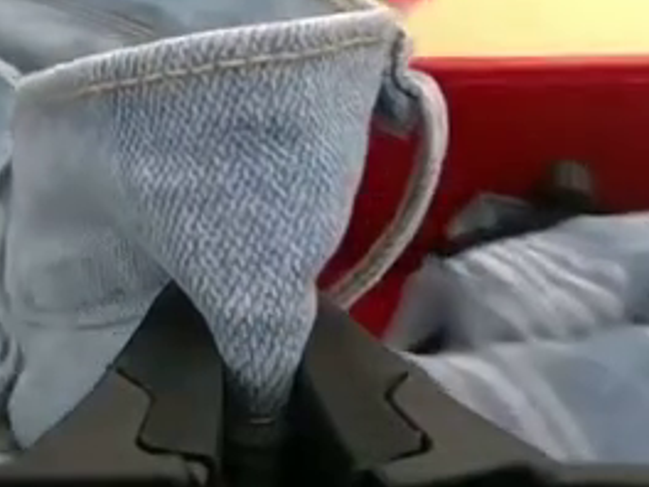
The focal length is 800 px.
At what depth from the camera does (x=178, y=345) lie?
79 millimetres

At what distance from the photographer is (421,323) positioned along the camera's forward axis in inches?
20.03

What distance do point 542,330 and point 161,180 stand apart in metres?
0.344

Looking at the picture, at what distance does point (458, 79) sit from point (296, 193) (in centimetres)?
49.8

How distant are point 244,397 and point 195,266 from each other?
1.5cm

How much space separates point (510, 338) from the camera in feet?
1.327

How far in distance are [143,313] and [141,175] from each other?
0.017m

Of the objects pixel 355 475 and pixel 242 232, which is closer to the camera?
pixel 355 475

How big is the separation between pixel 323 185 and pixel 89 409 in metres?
0.041

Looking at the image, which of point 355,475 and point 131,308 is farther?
point 131,308

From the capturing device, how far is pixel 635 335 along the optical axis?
15.48 inches

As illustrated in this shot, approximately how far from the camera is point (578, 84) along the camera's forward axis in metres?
0.583

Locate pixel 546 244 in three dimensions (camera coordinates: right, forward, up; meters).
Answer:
(0.115, 0.459, 0.001)

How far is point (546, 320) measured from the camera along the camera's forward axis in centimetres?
41.4

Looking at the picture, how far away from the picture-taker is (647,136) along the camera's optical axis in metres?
0.614

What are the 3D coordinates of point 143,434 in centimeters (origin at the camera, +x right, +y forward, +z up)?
(-1.4, 6.2, -1.5)

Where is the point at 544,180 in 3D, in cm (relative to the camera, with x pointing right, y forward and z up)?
(15.5, 62.1, 4.8)

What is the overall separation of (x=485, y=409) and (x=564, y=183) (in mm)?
294

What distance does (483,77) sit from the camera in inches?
22.47

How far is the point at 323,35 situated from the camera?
0.092m
